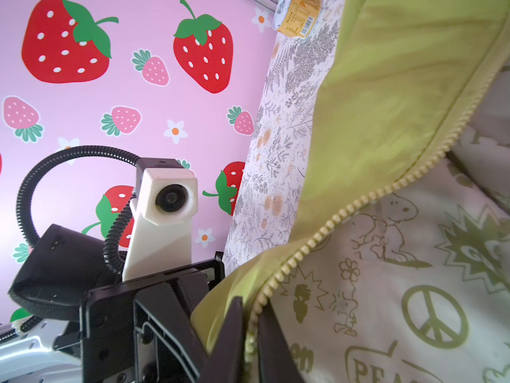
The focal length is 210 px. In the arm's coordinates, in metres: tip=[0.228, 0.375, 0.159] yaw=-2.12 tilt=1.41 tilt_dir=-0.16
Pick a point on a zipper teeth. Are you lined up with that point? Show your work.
Zipper teeth: pixel (252, 333)
Going straight down, the gripper lands at: (433, 327)
Error right in the picture ≈ 0.015 m (measured parallel to the ground, though from here the point appears left of the landing spot)
Error up in the picture ≈ -0.009 m
Picture right, in the arm's axes = (cos(yaw), sin(yaw)) = (cos(-2.12), sin(-2.12)) = (-0.522, -0.853)
Picture up, in the arm's axes = (-sin(yaw), cos(yaw)) = (0.853, -0.522)
Move = error right · picture right + error up · picture up = 0.015 · (-0.522, -0.853) + (-0.009) · (0.853, -0.522) = (-0.016, -0.008) m
Goal = tip + move = (0.228, 0.375) + (-0.016, -0.008) = (0.212, 0.367) m
Distance to move = √((-0.016)² + (-0.008)²) = 0.018 m
Lined up (within 0.02 m)? 0.018 < 0.02, so yes
